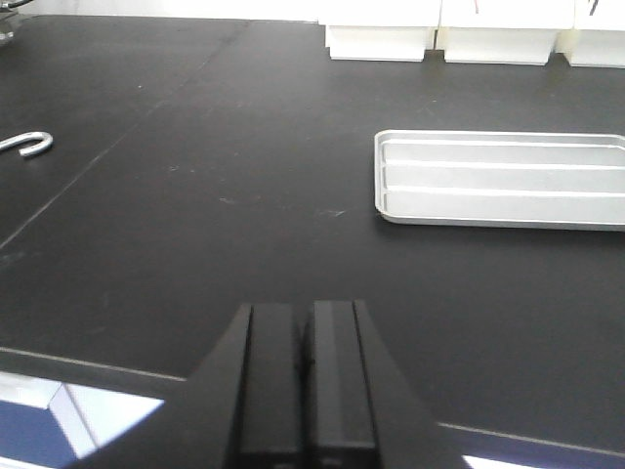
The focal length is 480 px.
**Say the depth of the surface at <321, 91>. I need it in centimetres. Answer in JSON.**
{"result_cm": 64.4}

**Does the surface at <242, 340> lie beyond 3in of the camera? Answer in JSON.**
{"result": true}

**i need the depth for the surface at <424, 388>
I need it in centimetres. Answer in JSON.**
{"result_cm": 27.4}

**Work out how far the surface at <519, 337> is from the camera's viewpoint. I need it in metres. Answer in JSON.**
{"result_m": 0.300}

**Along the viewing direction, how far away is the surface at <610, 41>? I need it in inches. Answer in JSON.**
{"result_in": 25.6}

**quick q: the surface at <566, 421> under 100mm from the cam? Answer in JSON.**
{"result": false}

